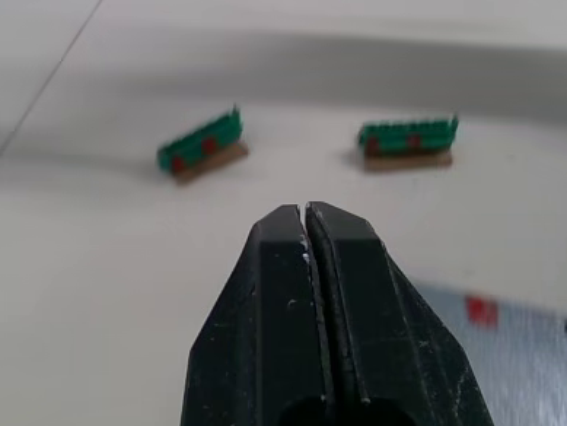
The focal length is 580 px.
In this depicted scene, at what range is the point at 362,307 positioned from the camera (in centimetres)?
6.7

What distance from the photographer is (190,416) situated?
0.194 ft

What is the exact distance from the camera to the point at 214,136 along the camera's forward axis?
0.28 meters

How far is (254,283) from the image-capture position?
0.07 metres

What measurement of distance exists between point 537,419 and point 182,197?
0.18 m

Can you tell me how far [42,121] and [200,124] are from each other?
9.4 centimetres

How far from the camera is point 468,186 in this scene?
0.914ft

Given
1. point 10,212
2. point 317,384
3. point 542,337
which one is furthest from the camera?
point 10,212

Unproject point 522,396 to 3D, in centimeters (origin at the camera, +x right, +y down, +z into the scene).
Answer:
(7.6, 5.8, 19.0)

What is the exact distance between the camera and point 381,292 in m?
0.07

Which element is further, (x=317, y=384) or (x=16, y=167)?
(x=16, y=167)

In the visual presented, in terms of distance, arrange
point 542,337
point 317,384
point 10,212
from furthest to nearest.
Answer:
point 10,212
point 542,337
point 317,384

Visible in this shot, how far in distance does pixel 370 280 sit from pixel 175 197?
0.731 ft

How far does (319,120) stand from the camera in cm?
31.2

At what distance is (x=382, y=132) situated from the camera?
0.931 ft

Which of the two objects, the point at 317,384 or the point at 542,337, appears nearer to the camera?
the point at 317,384

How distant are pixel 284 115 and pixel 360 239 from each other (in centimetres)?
24.6

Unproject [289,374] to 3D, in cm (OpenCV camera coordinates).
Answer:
(0.0, 1.7, 6.0)

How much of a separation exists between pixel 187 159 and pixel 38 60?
15.1cm

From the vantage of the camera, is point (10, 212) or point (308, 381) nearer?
point (308, 381)

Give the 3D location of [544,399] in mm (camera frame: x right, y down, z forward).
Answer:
(83, 59, 189)

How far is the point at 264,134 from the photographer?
30.7 centimetres
